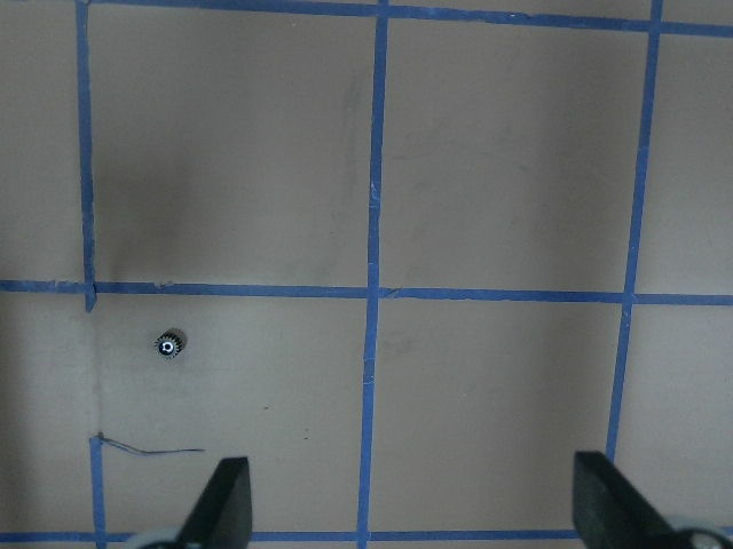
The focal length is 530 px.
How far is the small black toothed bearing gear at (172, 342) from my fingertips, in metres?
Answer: I estimate 0.360 m.
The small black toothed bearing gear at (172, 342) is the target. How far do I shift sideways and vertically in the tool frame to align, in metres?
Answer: Go 0.186 m left and 0.036 m down.
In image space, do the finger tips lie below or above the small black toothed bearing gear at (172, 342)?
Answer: In the image, the finger tips are below the small black toothed bearing gear at (172, 342).
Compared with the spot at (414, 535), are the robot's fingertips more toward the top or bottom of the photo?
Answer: The robot's fingertips are closer to the top edge than the spot at (414, 535).
